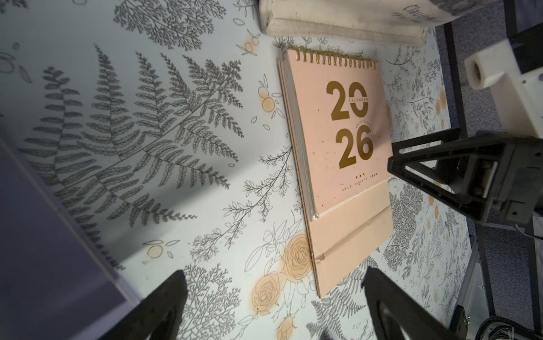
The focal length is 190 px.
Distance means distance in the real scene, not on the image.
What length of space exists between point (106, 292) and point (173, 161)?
0.238ft

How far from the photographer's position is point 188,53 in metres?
0.127

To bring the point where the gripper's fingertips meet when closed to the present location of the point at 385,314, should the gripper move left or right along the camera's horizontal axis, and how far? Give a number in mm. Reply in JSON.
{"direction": "right", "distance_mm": 45}

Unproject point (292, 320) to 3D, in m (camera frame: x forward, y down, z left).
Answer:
(0.170, 0.126, -0.016)

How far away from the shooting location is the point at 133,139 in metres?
0.109

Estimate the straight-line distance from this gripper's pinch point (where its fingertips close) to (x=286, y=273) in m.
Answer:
0.081

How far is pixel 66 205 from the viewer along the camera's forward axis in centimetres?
9.3

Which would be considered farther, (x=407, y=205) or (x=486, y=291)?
(x=486, y=291)

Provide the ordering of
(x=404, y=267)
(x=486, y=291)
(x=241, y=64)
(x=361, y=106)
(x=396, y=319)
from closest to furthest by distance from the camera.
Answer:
1. (x=396, y=319)
2. (x=241, y=64)
3. (x=361, y=106)
4. (x=404, y=267)
5. (x=486, y=291)

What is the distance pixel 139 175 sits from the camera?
0.361 feet

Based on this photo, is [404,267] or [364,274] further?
[404,267]

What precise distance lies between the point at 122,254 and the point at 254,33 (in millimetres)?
170

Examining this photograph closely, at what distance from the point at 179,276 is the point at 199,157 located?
67 mm

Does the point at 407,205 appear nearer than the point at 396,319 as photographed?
No

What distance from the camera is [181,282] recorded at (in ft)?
0.307

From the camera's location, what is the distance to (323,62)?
7.39 inches

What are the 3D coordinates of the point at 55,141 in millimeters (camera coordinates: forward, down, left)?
(92, -13, 106)

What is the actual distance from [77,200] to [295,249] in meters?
0.152

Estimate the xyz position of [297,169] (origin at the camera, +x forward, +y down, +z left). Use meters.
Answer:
(0.177, 0.001, -0.022)

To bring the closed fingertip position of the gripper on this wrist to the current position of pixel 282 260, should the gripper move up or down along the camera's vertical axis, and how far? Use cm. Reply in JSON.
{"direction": "down", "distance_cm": 2.3}

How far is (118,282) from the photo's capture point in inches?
4.07

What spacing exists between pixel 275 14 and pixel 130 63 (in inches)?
4.49

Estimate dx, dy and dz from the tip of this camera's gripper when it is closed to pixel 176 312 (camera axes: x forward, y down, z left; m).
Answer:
(-0.007, 0.011, 0.045)

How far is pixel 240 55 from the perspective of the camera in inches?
5.82

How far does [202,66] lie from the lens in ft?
0.432

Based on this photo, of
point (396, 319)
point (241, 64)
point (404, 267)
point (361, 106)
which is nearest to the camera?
point (396, 319)

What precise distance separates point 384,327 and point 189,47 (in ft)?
0.583
